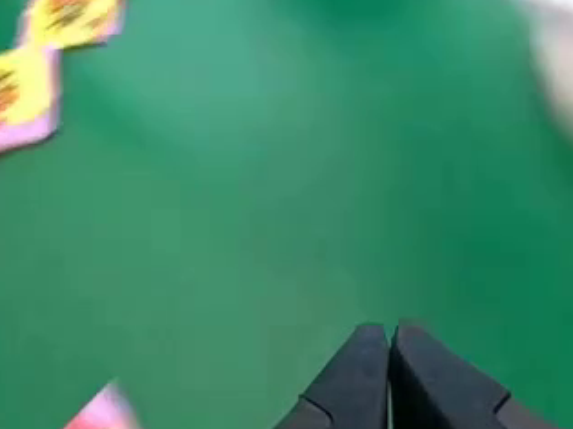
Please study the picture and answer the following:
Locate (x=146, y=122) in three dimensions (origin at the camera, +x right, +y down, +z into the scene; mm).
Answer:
(-87, -57, 385)

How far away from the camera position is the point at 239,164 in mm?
344

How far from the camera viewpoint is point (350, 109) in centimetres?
33.4

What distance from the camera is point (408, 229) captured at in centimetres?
29.0

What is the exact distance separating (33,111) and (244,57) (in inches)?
5.99

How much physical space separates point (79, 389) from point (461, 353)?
199 mm

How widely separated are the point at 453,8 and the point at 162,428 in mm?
277

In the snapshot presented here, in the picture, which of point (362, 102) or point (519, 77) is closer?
point (519, 77)

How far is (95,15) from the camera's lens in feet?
1.442

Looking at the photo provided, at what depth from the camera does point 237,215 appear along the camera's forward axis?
33.0 centimetres

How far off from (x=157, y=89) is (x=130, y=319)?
6.02 inches

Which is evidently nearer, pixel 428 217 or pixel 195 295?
pixel 428 217

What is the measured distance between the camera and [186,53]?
1.309ft

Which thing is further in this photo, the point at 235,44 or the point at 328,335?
the point at 235,44

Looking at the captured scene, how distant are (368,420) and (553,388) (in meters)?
0.205

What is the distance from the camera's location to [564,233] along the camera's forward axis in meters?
0.262

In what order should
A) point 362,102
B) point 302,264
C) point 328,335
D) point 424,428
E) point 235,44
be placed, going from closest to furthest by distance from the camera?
point 424,428 → point 328,335 → point 302,264 → point 362,102 → point 235,44

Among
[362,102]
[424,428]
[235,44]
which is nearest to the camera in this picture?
[424,428]

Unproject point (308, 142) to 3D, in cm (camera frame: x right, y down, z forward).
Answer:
(1.3, -4.0, 33.4)

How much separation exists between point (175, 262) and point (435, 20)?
20.1cm

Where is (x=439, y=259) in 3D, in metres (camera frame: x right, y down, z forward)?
(0.074, 0.021, 0.278)

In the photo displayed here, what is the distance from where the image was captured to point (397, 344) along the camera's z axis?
0.091 m

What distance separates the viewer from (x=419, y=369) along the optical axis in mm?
80
